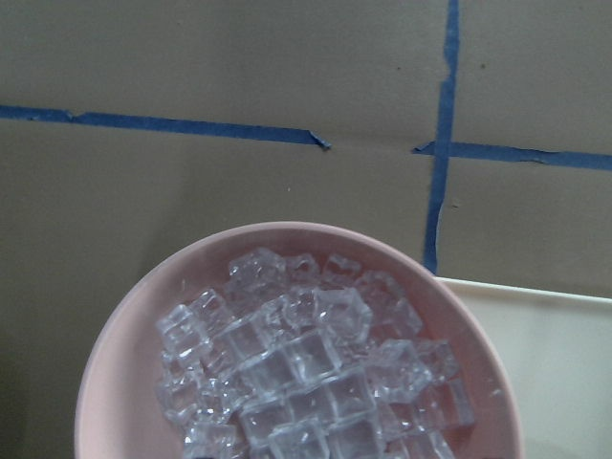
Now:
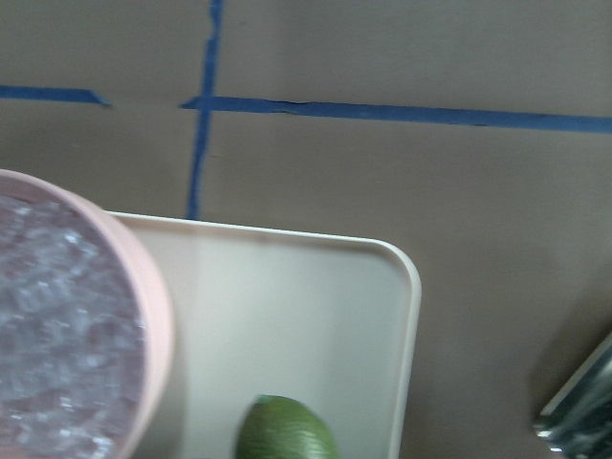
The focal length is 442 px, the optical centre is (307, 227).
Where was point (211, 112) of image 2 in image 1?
[448, 158]
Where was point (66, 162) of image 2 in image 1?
[277, 207]
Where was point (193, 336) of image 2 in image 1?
hidden
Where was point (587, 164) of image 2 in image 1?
out of view
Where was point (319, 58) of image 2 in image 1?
[572, 106]
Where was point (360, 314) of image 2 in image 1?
out of view
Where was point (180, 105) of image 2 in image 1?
[412, 150]
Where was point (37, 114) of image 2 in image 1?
[244, 154]
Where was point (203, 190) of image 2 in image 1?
[439, 243]
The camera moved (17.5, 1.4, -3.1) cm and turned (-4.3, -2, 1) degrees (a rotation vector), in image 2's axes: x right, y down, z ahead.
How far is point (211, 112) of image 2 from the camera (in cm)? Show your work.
Match in image 1: (448, 158)
Lens distortion: small
With the camera's turn undone = (448, 158) rotated by (4.3, 2, -1) degrees = (466, 120)
Shift in x = 466 - 211 = 255 px
Pixels from centre = 466 - 307 = 159 px
Depth = (focal length · move right - pixels from centre · move ahead) / shift = (442 · 17.5 - 159 · (-3.1)) / 255 = (7735 - (-492.9)) / 255 = 8227.9 / 255 = 32.3 cm
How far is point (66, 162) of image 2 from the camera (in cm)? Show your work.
Match in image 1: (277, 207)
Lens distortion: small
With the camera's turn undone = (277, 207) rotated by (4.3, 2, -1) degrees = (292, 174)
Shift in x = 292 - 66 = 226 px
Pixels from centre = 292 - 307 = -15 px
Depth = (focal length · move right - pixels from centre · move ahead) / shift = (442 · 17.5 - (-15) · (-3.1)) / 226 = (7735 - 46.5) / 226 = 7688.5 / 226 = 34.0 cm
